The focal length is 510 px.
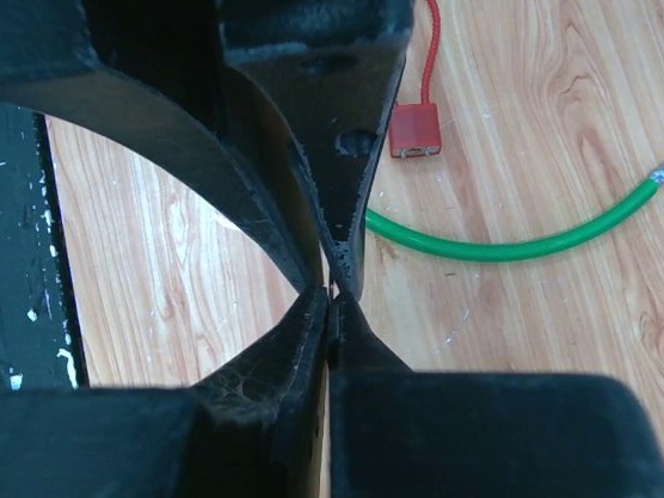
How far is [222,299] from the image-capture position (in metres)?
0.335

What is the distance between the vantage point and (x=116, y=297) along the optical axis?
1.103 feet

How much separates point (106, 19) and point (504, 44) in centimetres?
35.0

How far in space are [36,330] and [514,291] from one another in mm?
310

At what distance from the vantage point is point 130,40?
68mm

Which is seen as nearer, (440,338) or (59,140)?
(440,338)

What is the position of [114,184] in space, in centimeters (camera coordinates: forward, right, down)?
(34.7, -14.6, -4.3)

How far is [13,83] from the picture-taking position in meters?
0.063

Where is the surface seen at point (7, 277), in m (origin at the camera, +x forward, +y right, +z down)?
(0.339, -0.211, 0.018)

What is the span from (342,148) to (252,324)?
255 mm

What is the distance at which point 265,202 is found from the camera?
114 mm

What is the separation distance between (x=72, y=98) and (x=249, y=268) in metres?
0.269

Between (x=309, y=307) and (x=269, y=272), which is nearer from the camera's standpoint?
(x=309, y=307)

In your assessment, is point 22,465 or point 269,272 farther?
point 269,272

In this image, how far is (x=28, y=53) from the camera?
61 mm

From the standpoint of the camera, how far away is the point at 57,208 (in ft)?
1.147

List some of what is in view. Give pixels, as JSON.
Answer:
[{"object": "green cable", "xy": [508, 252]}]

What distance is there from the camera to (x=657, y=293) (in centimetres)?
33.1
